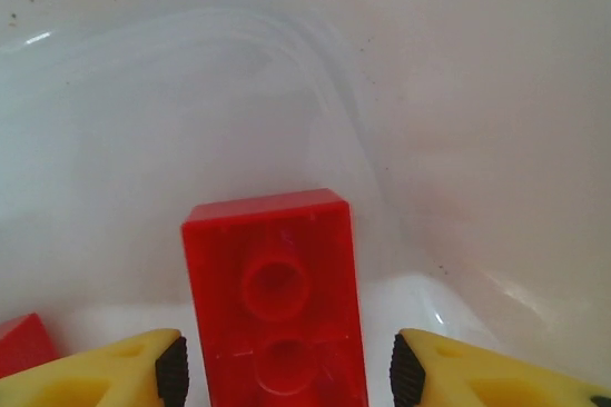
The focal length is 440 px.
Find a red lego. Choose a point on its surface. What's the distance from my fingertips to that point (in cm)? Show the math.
Where the fingertips would meet: pixel (290, 348), depth ≈ 9.3 cm
Red lego: pixel (269, 258), depth ≈ 8.3 cm
Forward = object depth - fingertip depth = 8.3 - 9.3 = -1.0 cm
Right of the fingertips ≈ -0.4 cm
Down from the fingertips ≈ -2.1 cm
Total distance = sqrt(forward^2 + right^2 + down^2) = sqrt((-1.0)^2 + (-0.4)^2 + (-2.1)^2) = 2.4 cm
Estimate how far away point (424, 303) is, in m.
0.107
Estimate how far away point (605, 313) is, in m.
0.117
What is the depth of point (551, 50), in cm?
10.6
